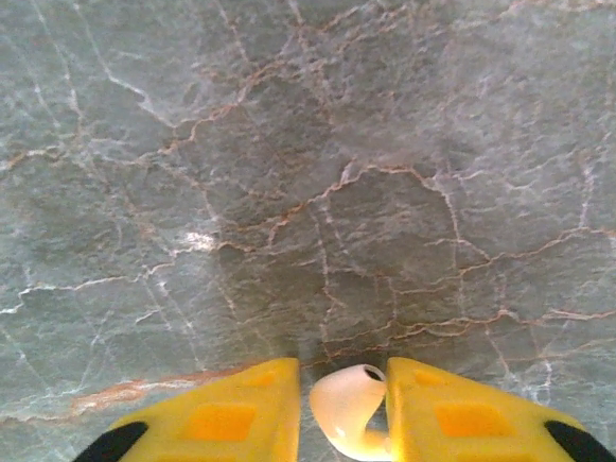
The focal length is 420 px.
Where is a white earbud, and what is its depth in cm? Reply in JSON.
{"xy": [341, 413], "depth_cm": 8.8}
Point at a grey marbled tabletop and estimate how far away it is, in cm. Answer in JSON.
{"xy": [339, 160], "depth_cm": 7.2}
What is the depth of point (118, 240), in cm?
7.9
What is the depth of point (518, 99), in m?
0.07
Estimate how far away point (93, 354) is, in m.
0.09
